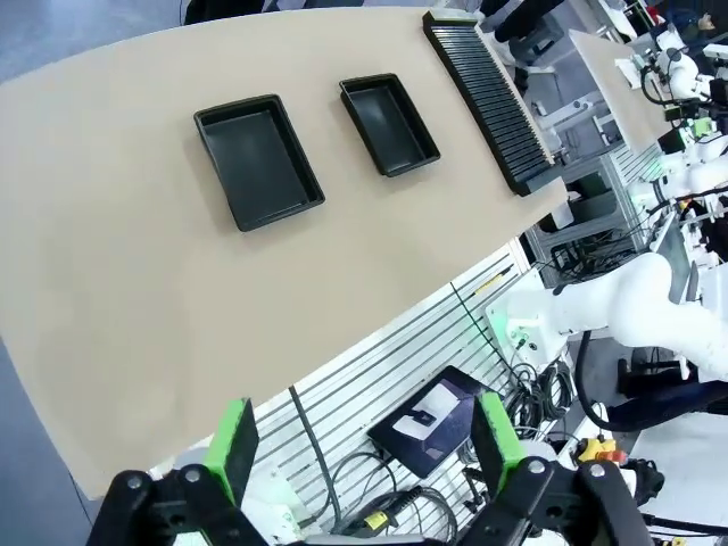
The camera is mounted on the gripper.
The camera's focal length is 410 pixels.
Prompt: Check which of the long black ribbed rack @ <489, 96> and the point at <504, 49> is farther from the camera. Answer in a sentence.
Response: The point at <504, 49> is deeper.

Prompt: Check which of the point at <602, 255> and the point at <106, 226> is farther from the camera. Answer in a sentence.
Response: The point at <602, 255> is deeper.

Prompt: Check which of the point at <617, 16> and the point at <90, 112> is farther from the camera. Answer in a sentence.
Response: The point at <617, 16> is deeper.

Prompt: Check which of the point at <689, 189> and the point at <661, 372> is farther from the camera. Answer in a sentence.
Response: The point at <661, 372> is deeper.

Prompt: Estimate the true distance between the long black ribbed rack @ <489, 96> and the point at <661, 372>. Tell me briefly.
Response: Somewhere around 9.2 ft.

